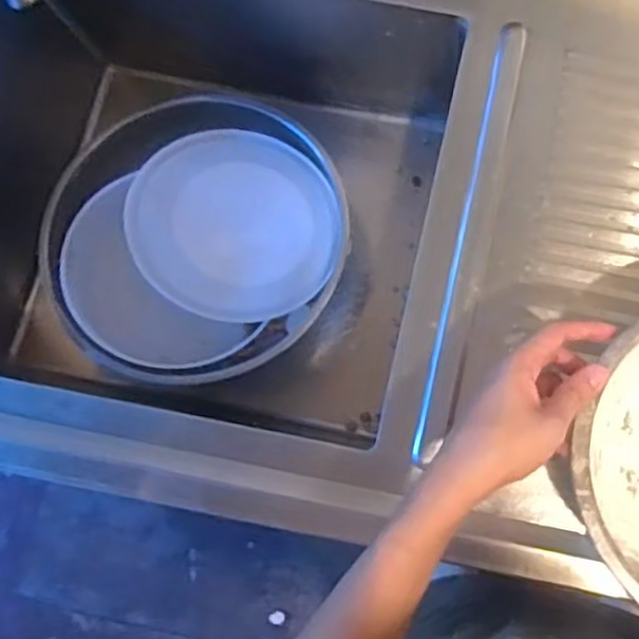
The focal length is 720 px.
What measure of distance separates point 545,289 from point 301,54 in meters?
0.421

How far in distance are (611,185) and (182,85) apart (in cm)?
60.9

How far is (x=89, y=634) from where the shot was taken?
1.497 metres

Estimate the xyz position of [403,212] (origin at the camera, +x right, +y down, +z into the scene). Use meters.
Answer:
(0.102, -0.124, 0.821)

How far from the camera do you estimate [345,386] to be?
862 mm

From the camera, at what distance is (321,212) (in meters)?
0.796

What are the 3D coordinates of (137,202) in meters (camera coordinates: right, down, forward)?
(-0.169, -0.118, 0.766)

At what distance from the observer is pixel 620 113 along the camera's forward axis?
1.978ft

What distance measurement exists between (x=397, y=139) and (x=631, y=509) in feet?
1.706

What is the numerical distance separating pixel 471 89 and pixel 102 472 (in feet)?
1.473

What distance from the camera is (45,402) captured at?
0.640 m

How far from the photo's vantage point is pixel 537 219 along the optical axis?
0.594m

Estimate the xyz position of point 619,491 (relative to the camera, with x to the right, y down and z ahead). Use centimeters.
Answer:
(23.5, 13.4, 53.2)

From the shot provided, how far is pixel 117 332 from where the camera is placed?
2.654 ft

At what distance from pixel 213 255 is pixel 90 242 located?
0.117 metres

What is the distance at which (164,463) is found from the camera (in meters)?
0.645

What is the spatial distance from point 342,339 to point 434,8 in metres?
0.387

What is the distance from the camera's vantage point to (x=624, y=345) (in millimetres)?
464
